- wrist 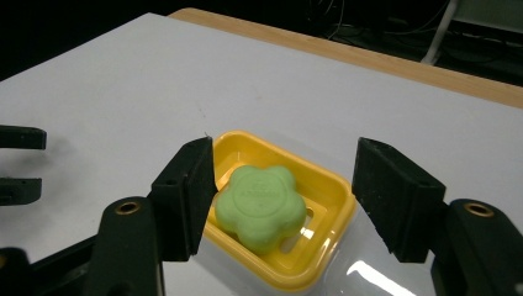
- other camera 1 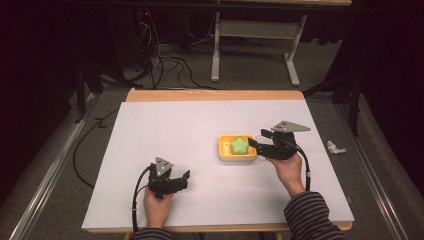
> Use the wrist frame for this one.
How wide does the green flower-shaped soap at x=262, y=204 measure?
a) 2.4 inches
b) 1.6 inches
a) 2.4 inches
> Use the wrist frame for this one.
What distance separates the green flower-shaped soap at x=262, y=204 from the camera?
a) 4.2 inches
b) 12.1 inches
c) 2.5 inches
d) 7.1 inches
d) 7.1 inches
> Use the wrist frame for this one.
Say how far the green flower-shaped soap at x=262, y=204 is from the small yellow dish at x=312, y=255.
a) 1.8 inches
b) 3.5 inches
a) 1.8 inches
